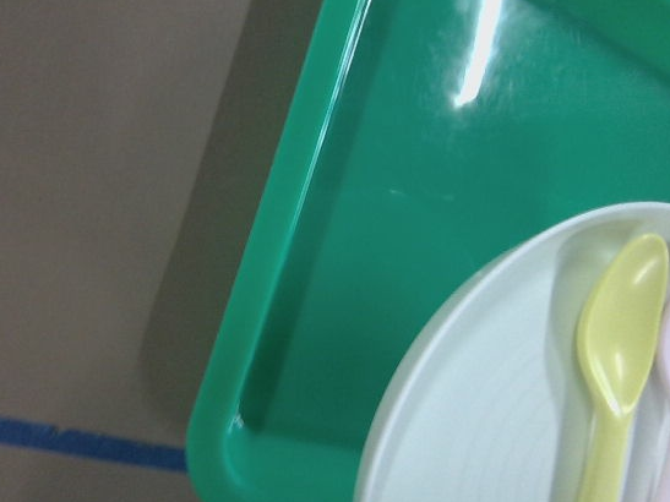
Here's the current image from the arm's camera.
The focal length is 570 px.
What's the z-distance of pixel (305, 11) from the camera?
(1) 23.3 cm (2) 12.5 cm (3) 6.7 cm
1
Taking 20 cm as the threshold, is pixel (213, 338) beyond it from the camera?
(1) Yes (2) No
1
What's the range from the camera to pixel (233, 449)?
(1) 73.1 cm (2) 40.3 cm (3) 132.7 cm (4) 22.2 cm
4
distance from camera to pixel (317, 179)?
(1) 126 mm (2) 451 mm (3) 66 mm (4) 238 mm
4
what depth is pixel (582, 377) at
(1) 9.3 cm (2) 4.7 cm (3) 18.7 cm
3
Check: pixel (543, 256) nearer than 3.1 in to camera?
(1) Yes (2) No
2
